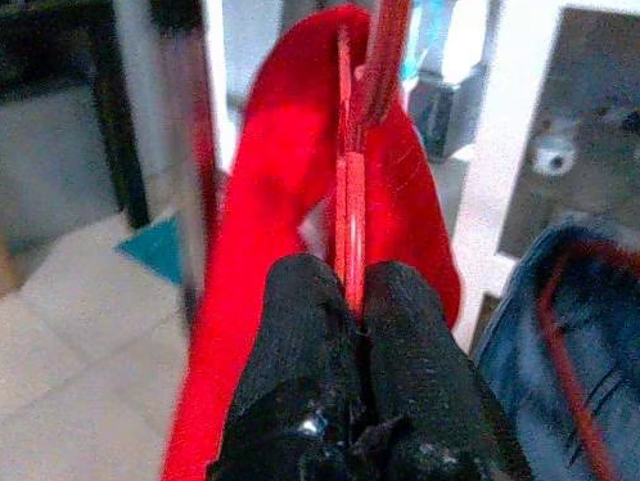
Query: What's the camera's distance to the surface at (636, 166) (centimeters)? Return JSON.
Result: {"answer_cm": 64.2}
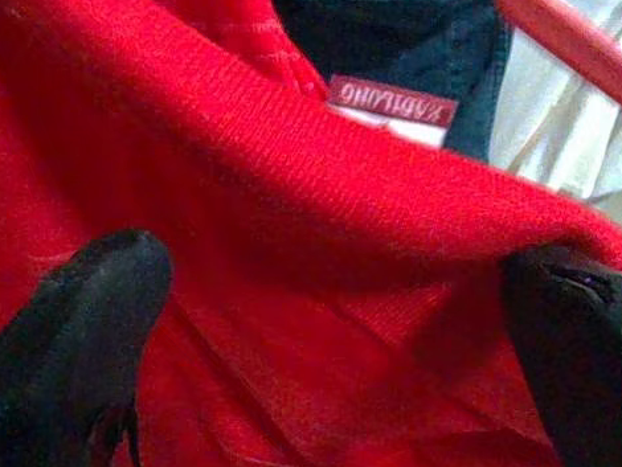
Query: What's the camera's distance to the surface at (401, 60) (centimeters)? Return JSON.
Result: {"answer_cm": 52.1}
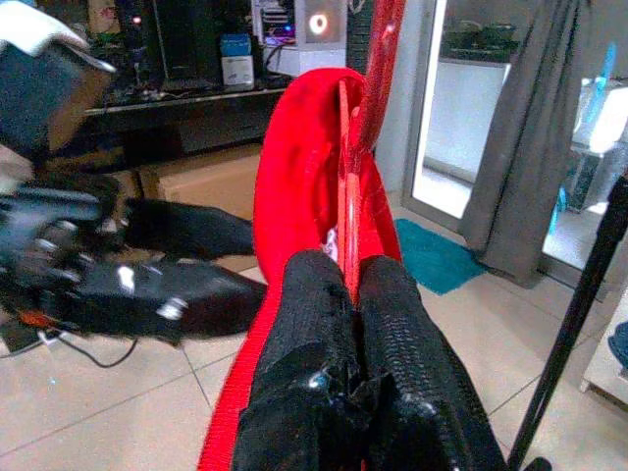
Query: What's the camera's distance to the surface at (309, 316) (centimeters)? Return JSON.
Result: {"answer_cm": 6.7}
